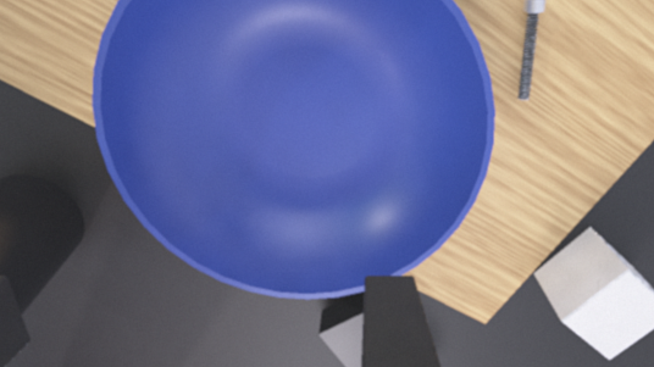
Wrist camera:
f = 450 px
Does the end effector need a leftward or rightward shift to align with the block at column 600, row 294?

right

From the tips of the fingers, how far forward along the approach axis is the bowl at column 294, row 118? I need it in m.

0.148 meters

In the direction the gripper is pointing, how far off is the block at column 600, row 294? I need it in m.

0.117 meters

